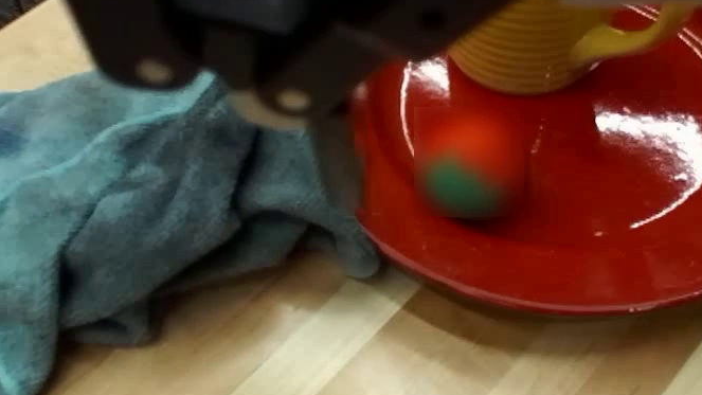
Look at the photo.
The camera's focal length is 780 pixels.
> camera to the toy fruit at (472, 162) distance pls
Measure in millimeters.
315
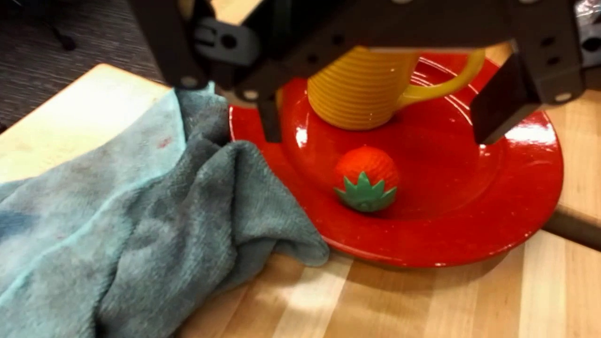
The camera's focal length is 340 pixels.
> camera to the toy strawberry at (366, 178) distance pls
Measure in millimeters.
192
